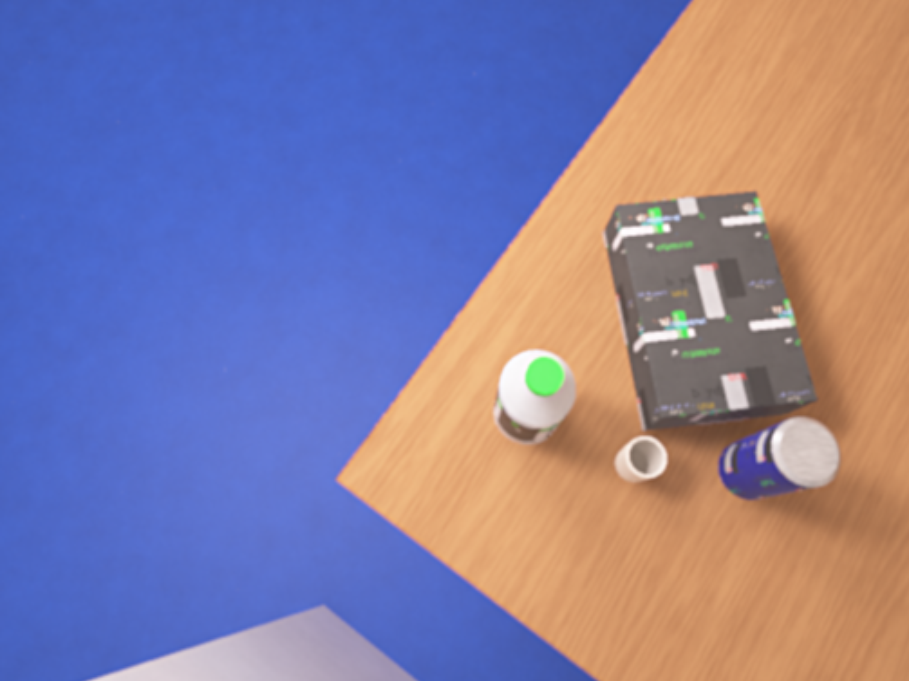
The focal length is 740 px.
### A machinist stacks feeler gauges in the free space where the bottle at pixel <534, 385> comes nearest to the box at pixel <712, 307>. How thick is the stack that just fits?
7.6 cm.

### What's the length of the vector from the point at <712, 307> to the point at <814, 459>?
16.4 cm.

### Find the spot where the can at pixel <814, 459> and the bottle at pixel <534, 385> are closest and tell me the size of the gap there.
15.2 cm.

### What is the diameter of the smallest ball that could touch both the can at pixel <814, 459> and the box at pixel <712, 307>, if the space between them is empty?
2.1 cm.

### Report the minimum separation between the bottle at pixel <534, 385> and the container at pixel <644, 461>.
6.1 cm.

